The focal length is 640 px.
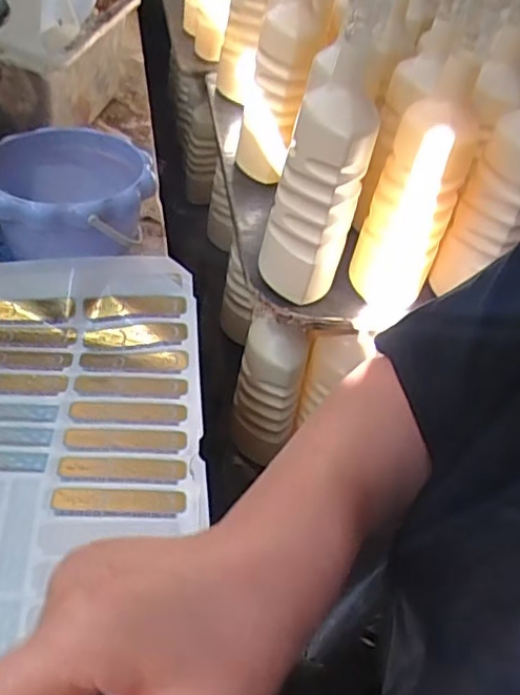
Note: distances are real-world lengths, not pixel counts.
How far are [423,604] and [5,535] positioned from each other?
28.8cm

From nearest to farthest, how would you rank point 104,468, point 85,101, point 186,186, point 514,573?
point 514,573 < point 104,468 < point 85,101 < point 186,186

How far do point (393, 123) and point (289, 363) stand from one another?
265 mm

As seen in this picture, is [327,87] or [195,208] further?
[195,208]

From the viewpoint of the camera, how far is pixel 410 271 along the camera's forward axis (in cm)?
64.5

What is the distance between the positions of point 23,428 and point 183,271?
0.198m

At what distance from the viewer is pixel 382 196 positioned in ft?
1.916

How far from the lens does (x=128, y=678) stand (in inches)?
7.56

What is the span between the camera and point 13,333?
566 mm

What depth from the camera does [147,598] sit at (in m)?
0.202

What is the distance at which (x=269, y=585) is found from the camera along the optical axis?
0.721ft

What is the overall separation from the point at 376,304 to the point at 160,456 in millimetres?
294

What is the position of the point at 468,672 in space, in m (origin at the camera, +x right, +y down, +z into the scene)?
(0.078, 0.122, 0.238)

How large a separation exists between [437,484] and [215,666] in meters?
0.157

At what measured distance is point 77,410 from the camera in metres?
0.516

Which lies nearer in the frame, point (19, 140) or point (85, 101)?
point (19, 140)

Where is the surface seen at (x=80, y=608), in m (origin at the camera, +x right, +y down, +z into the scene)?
(-0.056, 0.081, 0.195)

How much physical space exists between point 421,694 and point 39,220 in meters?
0.447

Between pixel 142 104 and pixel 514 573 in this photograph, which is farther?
pixel 142 104

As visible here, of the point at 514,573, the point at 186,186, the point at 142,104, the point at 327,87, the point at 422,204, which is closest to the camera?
the point at 514,573

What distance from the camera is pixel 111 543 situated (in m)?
0.243

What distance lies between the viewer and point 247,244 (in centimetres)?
68.4

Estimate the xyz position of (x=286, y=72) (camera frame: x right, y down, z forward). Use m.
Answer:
(0.028, -0.302, 0.717)
